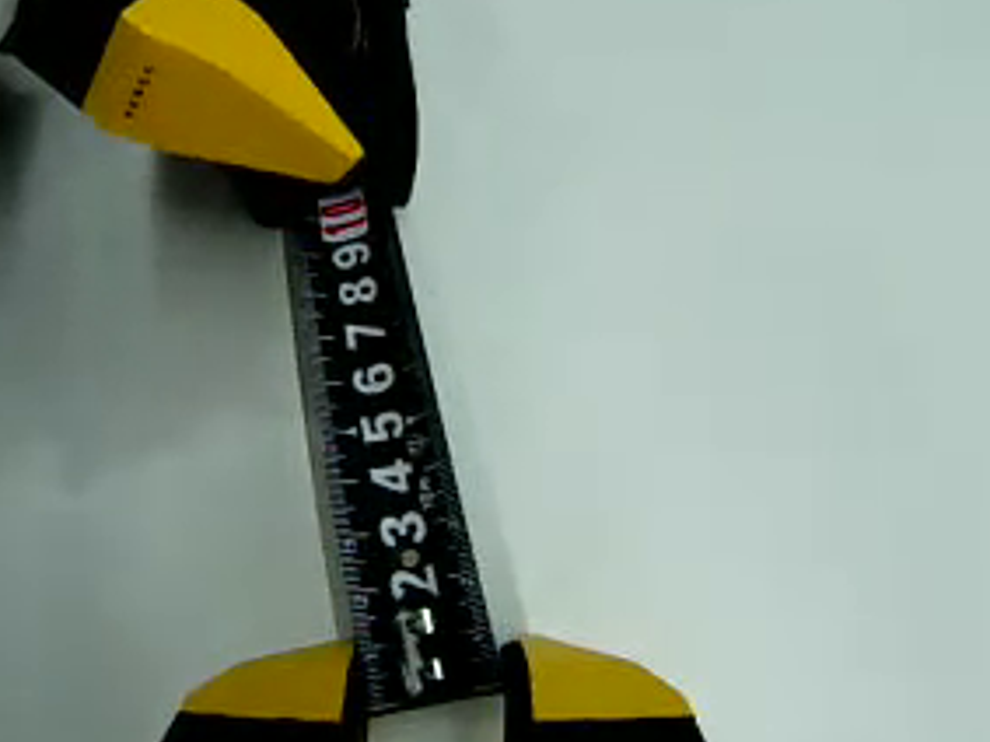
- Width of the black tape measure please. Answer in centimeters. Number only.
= 2.2
